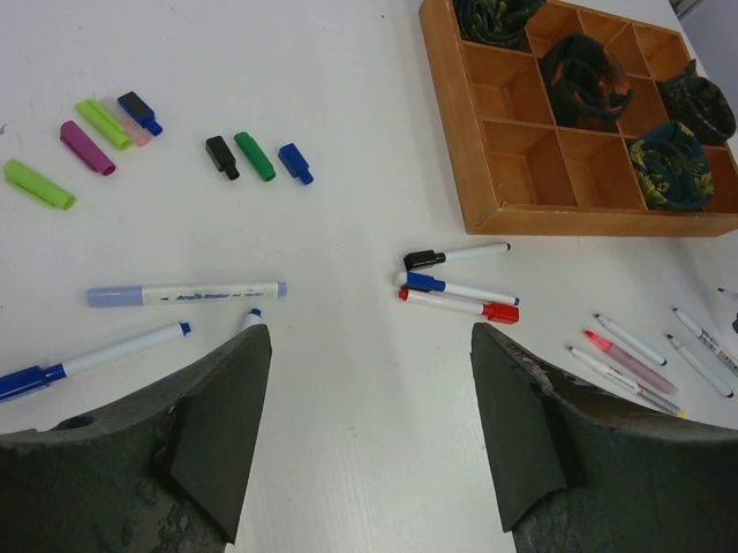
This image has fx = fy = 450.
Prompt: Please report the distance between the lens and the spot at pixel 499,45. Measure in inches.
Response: Approx. 16.8 in.

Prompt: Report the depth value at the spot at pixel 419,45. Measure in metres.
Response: Approx. 0.457 m.

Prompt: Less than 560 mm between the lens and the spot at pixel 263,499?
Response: Yes.

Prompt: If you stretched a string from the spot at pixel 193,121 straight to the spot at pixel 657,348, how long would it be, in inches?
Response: Approx. 18.2 in.

